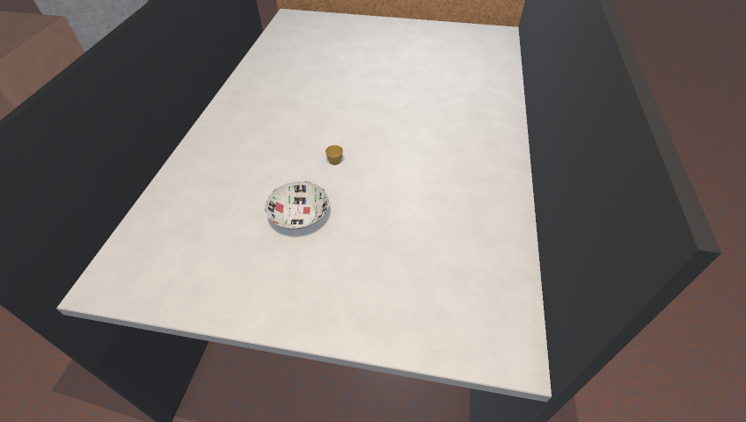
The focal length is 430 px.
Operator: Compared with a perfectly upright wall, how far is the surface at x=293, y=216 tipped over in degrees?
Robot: 90
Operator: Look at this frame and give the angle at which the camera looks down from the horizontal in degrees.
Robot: 49
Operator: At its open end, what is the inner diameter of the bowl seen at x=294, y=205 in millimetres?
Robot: 143
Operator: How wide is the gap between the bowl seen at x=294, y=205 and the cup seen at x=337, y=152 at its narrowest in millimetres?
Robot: 105
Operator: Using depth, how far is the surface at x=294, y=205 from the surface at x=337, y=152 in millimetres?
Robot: 200
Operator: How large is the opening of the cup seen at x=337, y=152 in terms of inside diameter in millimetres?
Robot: 44
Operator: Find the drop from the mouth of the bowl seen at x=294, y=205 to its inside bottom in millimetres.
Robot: 38
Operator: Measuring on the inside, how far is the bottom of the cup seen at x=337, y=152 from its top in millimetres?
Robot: 34
